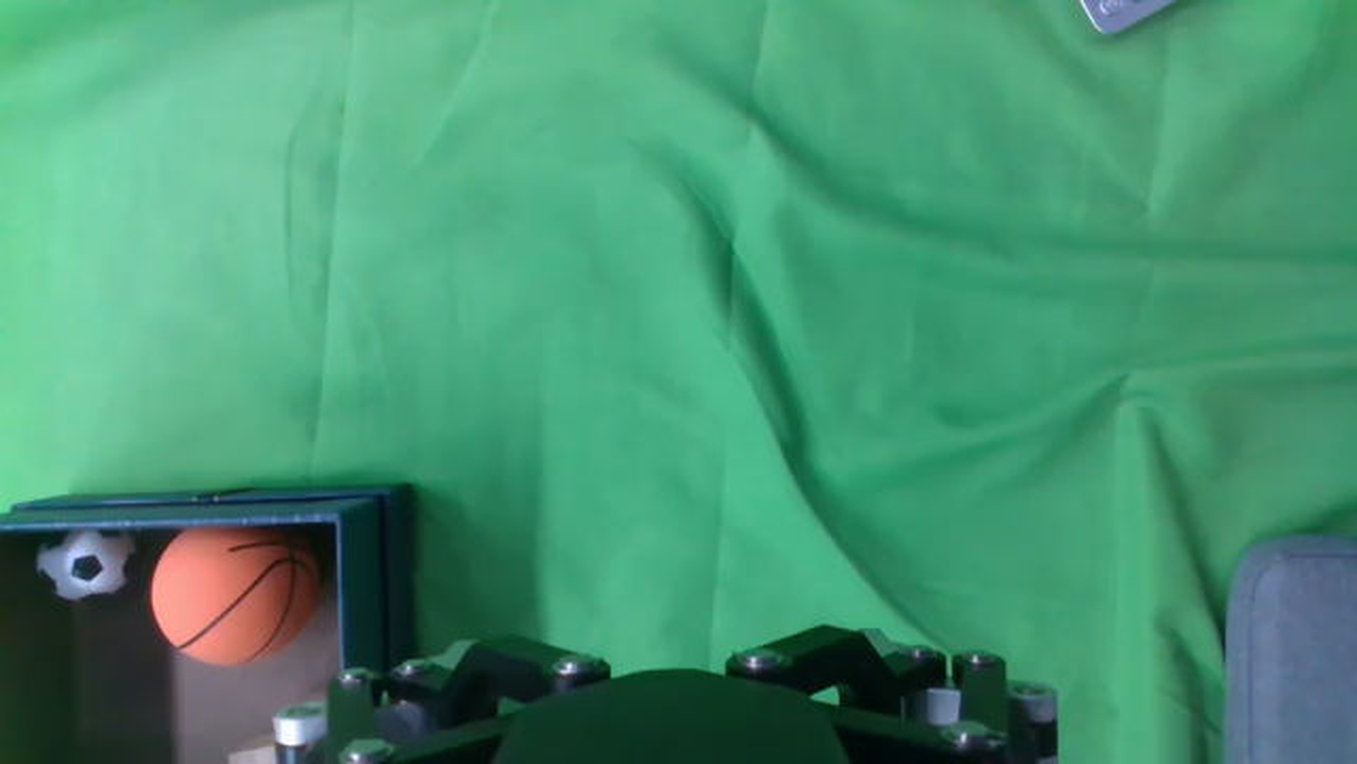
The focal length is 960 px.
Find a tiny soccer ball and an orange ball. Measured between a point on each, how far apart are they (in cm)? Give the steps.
Tiny soccer ball: at (81, 563), depth ≈ 37.4 cm
Orange ball: at (238, 574), depth ≈ 35.5 cm
Gap across the image ≈ 7.0 cm
Depth gap = 37.4 − 35.5 = 1.9 cm
Distance = √(gap across the image² + depth gap²) = √(7.0² + 1.9²) = 7.3 cm
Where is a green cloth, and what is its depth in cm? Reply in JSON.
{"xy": [817, 304], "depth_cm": 42.5}
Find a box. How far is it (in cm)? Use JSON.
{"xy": [111, 699], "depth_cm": 41.5}
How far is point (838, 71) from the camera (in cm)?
42.7
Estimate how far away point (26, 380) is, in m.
0.420
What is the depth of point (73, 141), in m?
0.421
